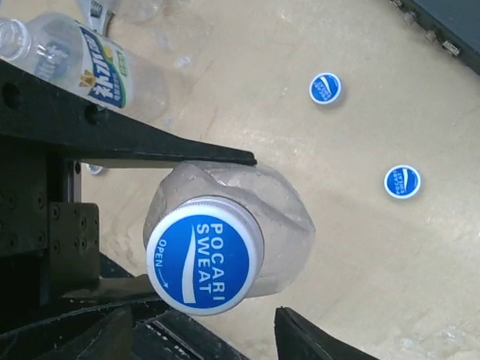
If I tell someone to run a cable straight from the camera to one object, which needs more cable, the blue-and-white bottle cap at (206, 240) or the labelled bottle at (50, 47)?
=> The labelled bottle
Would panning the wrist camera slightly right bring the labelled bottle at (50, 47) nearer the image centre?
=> No
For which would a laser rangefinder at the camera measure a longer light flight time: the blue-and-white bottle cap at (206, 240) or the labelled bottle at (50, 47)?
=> The labelled bottle
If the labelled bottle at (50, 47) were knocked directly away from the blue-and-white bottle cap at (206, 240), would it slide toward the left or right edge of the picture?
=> Left
